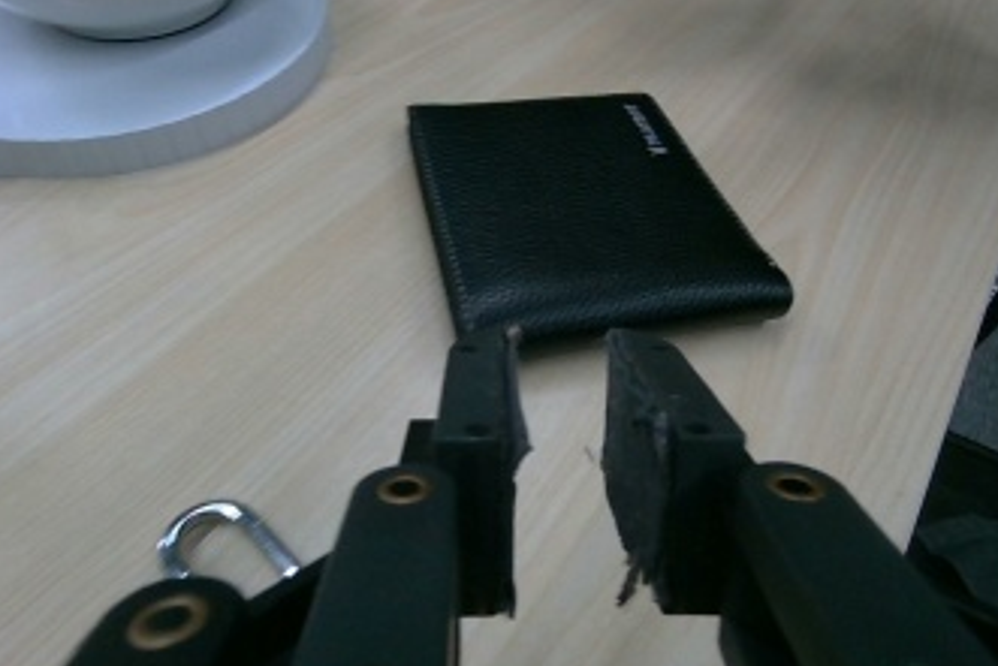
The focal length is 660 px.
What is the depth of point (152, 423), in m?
0.170
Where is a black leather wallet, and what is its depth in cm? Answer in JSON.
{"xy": [589, 230], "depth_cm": 20.2}
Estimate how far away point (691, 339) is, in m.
0.201
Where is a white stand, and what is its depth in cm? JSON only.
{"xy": [7, 97], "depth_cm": 22.6}
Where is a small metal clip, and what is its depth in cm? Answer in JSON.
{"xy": [212, 513], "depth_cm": 15.5}
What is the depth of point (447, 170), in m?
0.215
